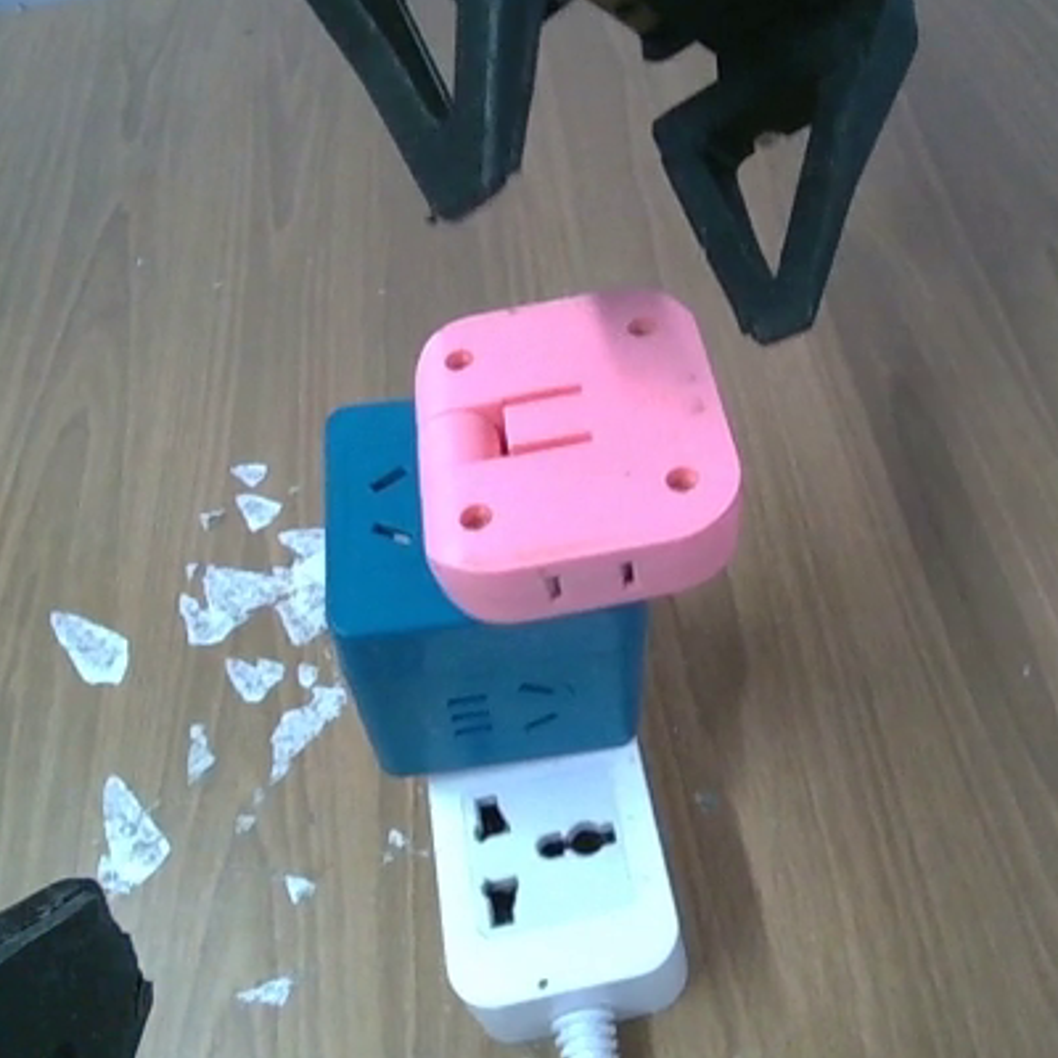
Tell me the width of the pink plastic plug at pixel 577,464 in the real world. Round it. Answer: 6 centimeters
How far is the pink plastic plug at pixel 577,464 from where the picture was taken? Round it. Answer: 18 centimeters
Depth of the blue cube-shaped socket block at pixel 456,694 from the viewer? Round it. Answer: 20 centimeters
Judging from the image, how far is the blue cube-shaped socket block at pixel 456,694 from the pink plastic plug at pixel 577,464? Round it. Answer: 5 centimeters
